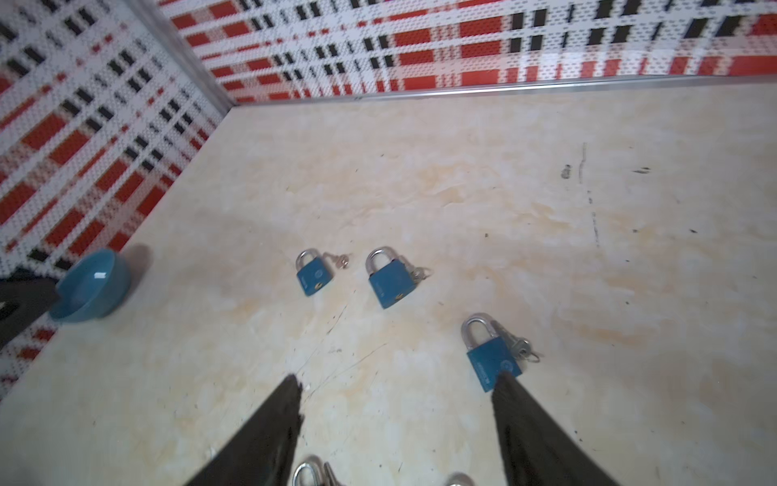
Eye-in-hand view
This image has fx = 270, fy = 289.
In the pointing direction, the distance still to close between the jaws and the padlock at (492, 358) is 11.5 cm.
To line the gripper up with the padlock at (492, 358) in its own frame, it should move 9.3 cm right and 11.9 cm down.
